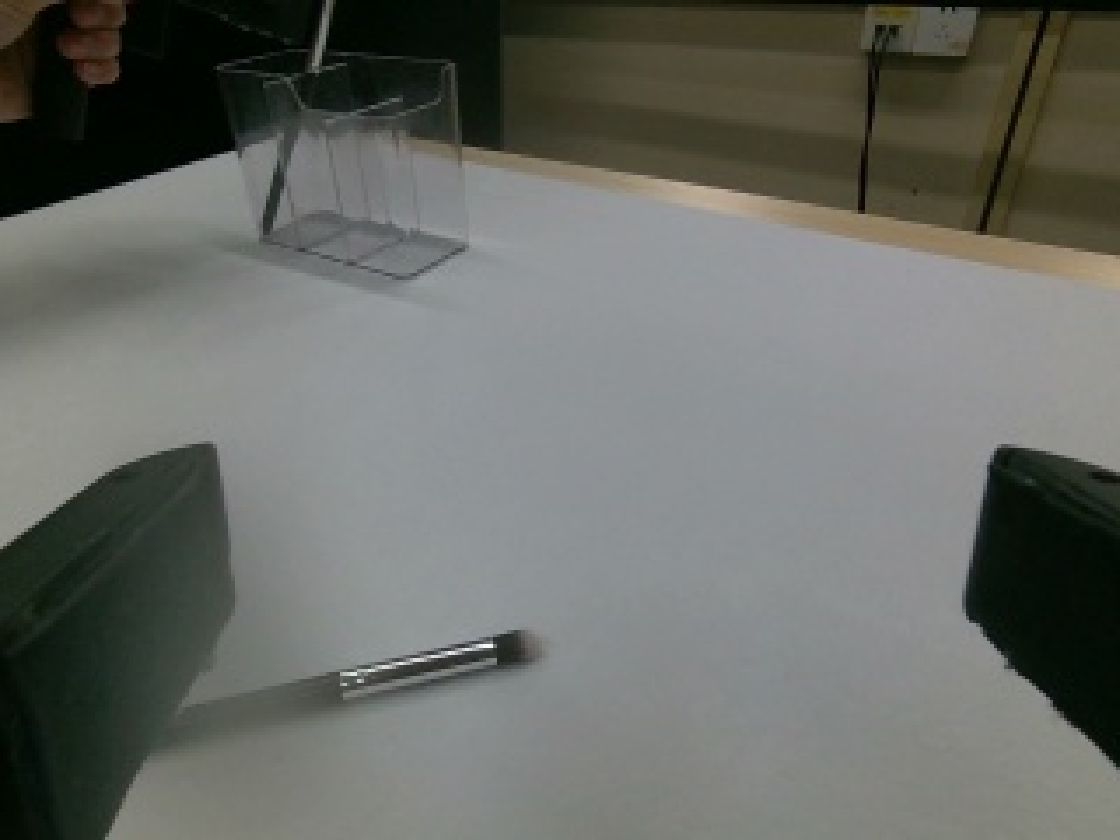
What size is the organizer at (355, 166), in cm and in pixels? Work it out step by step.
Real size ≈ 12.1 cm
Opposite edges: (343, 54), (343, 264)
Size in the image = 264 − 54 = 210 px
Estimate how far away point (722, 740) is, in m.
0.181
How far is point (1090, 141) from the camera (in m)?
1.204
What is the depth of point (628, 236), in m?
0.446
